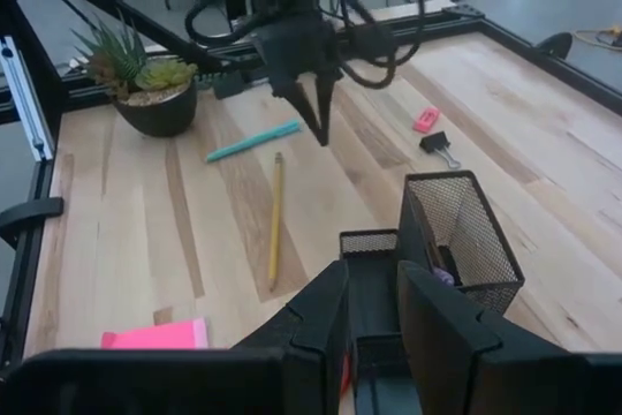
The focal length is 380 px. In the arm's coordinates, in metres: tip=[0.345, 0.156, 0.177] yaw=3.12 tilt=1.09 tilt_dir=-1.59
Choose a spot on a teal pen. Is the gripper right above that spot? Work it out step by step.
Teal pen: at (291, 127)
Spot straight below the gripper: below the picture
Offset right in the picture ~ -0.074 m
Offset up in the picture ~ 0.352 m
Picture right, in the arm's axes = (cos(yaw), sin(yaw)) = (cos(3.12), sin(3.12)) = (-1.000, 0.022)
Picture up, in the arm's axes = (-sin(yaw), cos(yaw)) = (-0.022, -1.000)
Move = offset right * picture right + offset up * picture up = -0.074 * (-1.000, 0.022) + 0.352 * (-0.022, -1.000) = (0.066, -0.354) m
Target = tip + move = (0.345, 0.156) + (0.066, -0.354) = (0.411, -0.198) m
Distance to move = sqrt(0.066**2 + (-0.354)**2) = 0.360 m
Lined up (within 0.02 m)? 0.360 >= 0.02, so no
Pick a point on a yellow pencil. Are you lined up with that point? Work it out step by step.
Yellow pencil: at (279, 156)
Spot straight below the gripper: below the picture
Offset right in the picture ~ -0.085 m
Offset up in the picture ~ 0.297 m
Picture right, in the arm's axes = (cos(yaw), sin(yaw)) = (cos(3.12), sin(3.12)) = (-1.000, 0.022)
Picture up, in the arm's axes = (-sin(yaw), cos(yaw)) = (-0.022, -1.000)
Move = offset right * picture right + offset up * picture up = -0.085 * (-1.000, 0.022) + 0.297 * (-0.022, -1.000) = (0.078, -0.299) m
Target = tip + move = (0.345, 0.156) + (0.078, -0.299) = (0.423, -0.143) m
Distance to move = sqrt(0.078**2 + (-0.299)**2) = 0.309 m
Lined up (within 0.02 m)? 0.309 >= 0.02, so no
